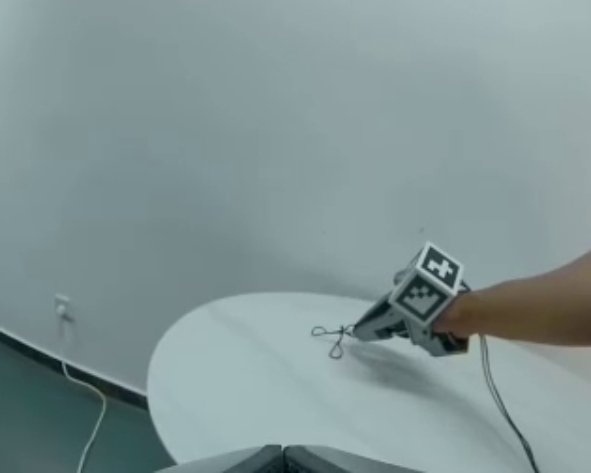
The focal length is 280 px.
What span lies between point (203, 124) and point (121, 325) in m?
0.779

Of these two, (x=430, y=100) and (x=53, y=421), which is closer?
(x=430, y=100)

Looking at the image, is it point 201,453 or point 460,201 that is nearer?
point 201,453

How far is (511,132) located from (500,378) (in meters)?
0.612

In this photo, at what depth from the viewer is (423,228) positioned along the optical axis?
0.735 meters

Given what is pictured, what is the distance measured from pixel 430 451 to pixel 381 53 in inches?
33.05

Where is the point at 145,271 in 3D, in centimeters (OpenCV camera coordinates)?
(-50.2, 10.0, 87.5)

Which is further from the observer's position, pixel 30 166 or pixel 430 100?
pixel 30 166

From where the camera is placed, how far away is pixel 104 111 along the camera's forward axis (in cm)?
80.8

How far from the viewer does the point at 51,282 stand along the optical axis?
958 mm

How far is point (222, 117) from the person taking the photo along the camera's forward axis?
30.07 inches

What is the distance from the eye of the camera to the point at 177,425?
9.99 inches

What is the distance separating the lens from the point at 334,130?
2.397 feet

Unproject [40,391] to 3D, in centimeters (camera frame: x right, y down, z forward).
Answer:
(-121.8, 66.4, 90.6)

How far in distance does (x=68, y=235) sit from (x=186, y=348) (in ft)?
2.869

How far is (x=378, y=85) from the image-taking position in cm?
69.8

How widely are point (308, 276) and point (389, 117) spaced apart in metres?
0.469

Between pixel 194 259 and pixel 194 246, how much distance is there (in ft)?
0.136

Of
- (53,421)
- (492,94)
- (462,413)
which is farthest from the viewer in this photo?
(53,421)

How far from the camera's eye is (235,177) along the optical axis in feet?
2.573

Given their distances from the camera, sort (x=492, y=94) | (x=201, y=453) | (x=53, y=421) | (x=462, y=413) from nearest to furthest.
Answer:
1. (x=201, y=453)
2. (x=462, y=413)
3. (x=492, y=94)
4. (x=53, y=421)

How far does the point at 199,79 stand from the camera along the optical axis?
75.5cm

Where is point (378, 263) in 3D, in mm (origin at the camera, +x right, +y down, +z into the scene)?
(226, 69, 766)
